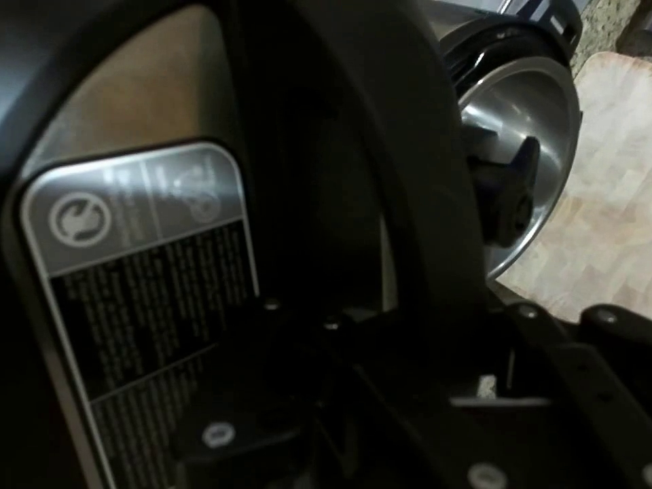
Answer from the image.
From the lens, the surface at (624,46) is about 749 mm away.
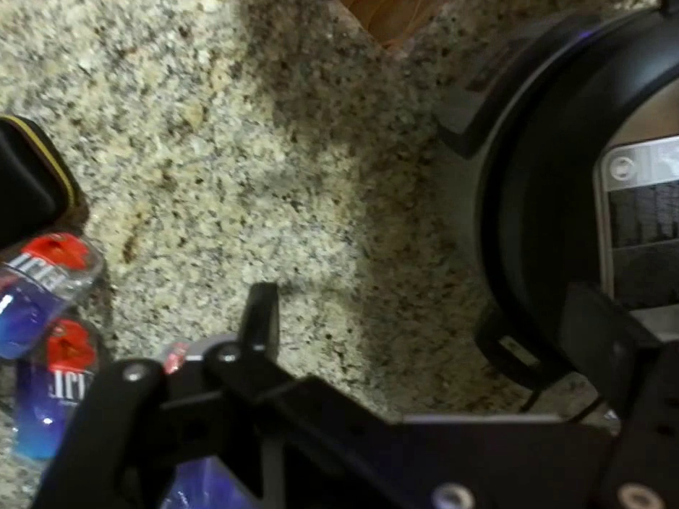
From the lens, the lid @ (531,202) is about 280 mm away.
